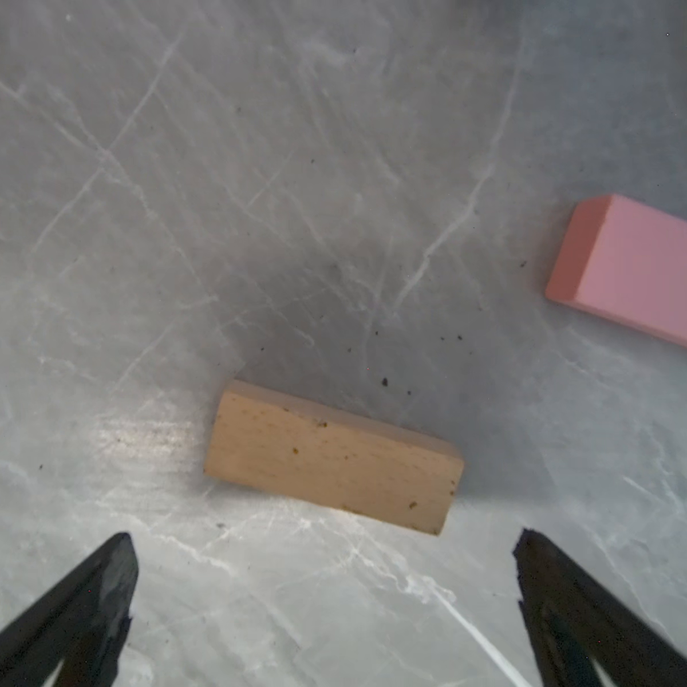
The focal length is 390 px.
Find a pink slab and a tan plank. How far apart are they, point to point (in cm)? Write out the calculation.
Pink slab: at (646, 270), depth ≈ 10.9 cm
Tan plank: at (291, 447), depth ≈ 11.3 cm
Gap in the image plane ≈ 11.2 cm
Depth gap = 11.3 − 10.9 = 0.4 cm
Total distance = √(gap in the image plane² + depth gap²) = √(11.2² + 0.4²) = 11.2 cm
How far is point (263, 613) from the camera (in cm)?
13.6
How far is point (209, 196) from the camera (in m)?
0.115
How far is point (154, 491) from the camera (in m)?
0.128
